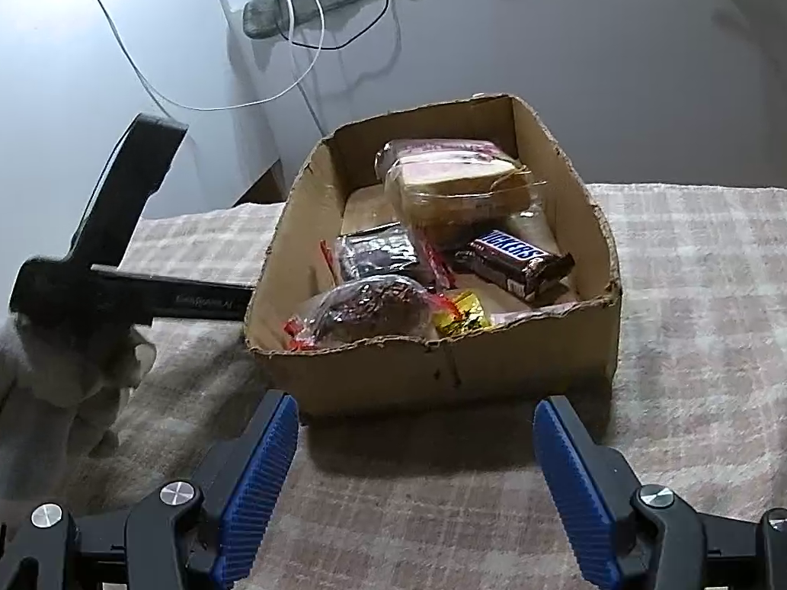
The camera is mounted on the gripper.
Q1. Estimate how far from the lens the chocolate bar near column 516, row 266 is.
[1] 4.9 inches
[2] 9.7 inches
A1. [2] 9.7 inches

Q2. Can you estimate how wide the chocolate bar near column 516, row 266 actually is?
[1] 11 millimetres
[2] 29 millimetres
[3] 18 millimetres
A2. [2] 29 millimetres

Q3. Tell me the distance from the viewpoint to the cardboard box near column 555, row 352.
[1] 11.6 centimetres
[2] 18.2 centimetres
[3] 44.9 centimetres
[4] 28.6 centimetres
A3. [2] 18.2 centimetres

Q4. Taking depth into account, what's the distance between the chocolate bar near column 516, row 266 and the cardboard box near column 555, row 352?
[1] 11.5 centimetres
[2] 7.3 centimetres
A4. [2] 7.3 centimetres

